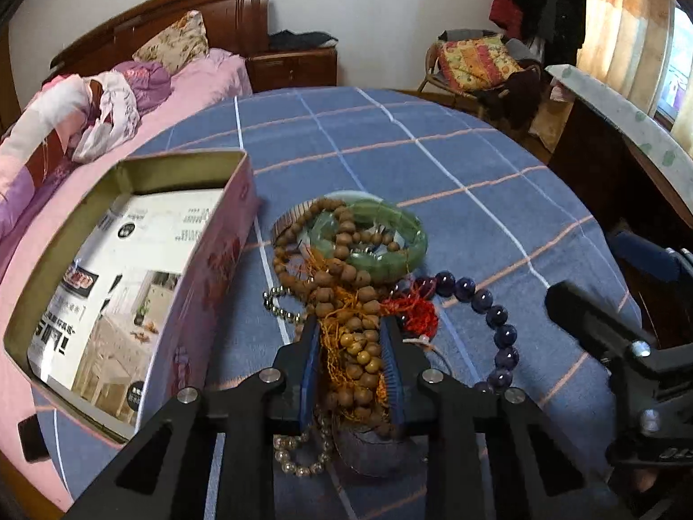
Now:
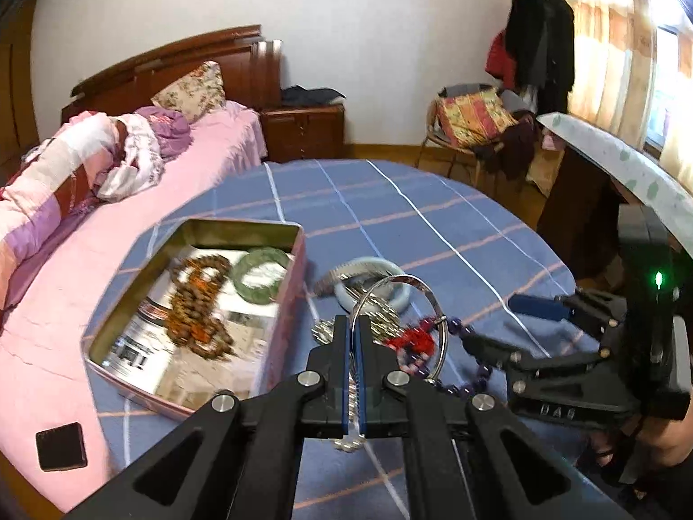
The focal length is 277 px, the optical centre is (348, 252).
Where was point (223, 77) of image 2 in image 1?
[207, 25]
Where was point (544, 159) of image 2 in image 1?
[550, 112]
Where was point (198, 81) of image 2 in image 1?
[180, 32]
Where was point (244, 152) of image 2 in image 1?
[228, 97]
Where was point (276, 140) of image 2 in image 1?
[264, 85]
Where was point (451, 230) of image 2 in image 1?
[458, 164]
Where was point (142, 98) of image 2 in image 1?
[122, 56]
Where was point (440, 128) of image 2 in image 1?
[439, 71]
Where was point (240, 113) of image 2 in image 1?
[225, 60]
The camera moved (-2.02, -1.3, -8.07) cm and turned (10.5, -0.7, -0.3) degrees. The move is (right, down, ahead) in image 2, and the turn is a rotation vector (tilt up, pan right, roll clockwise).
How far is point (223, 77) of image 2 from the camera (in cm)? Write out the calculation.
In image 1: (207, 25)
Lens distortion: too large to triangulate
Estimated depth ≈ 139.5 cm
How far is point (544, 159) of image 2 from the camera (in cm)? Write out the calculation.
In image 1: (550, 112)
Lens distortion: too large to triangulate
Estimated depth ≈ 176.1 cm
